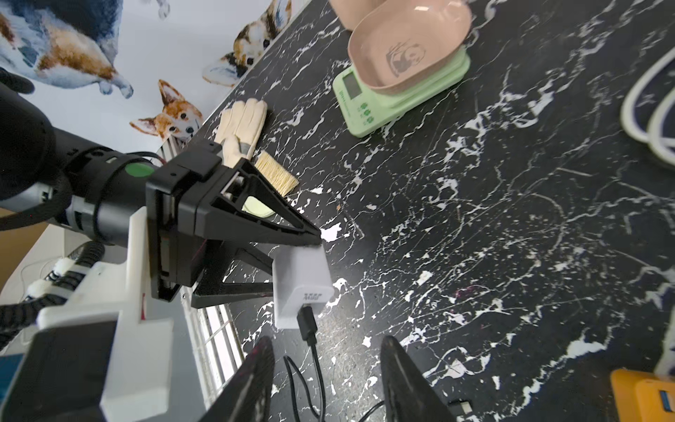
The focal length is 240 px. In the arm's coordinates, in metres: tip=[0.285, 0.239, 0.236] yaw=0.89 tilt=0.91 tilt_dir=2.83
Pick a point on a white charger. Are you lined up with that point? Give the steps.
White charger: pixel (301, 274)
Spot straight below the gripper: (405, 323)
Offset right in the picture ≈ -0.033 m
Offset up in the picture ≈ 0.033 m
Picture right, in the arm's axes = (cos(yaw), sin(yaw)) = (cos(0.89), sin(0.89)) = (0.629, 0.777)
Picture up, in the arm's axes = (-sin(yaw), cos(yaw)) = (-0.777, 0.629)
Move = offset right * picture right + offset up * picture up = -0.033 * (0.629, 0.777) + 0.033 * (-0.777, 0.629) = (-0.046, -0.005) m
Target = tip + move = (0.285, 0.239) + (-0.046, -0.005) = (0.239, 0.234) m
Distance to move = sqrt((-0.046)^2 + (-0.005)^2) = 0.046 m
Lined up (within 0.02 m)? 0.046 >= 0.02, so no
